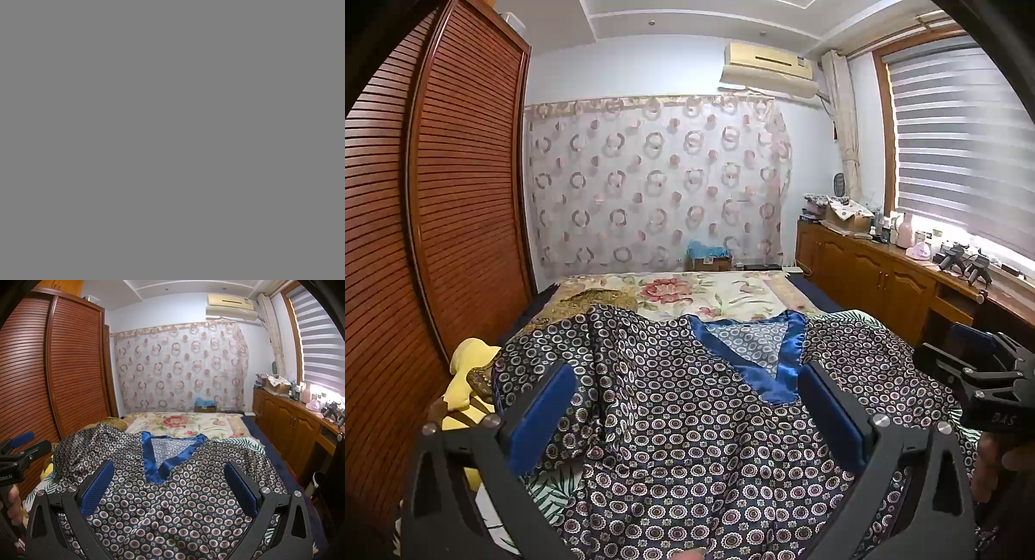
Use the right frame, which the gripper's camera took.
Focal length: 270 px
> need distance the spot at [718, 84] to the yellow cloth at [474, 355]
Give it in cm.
Roughly 235.9 centimeters
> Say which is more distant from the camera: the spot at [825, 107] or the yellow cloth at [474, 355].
The spot at [825, 107]
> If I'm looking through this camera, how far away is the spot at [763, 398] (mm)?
Roughly 306 millimeters
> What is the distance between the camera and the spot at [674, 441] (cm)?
Roughly 25.2 centimeters
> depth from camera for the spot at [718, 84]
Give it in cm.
Roughly 172.8 centimeters
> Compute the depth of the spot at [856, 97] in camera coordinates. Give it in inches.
Roughly 58.6 inches
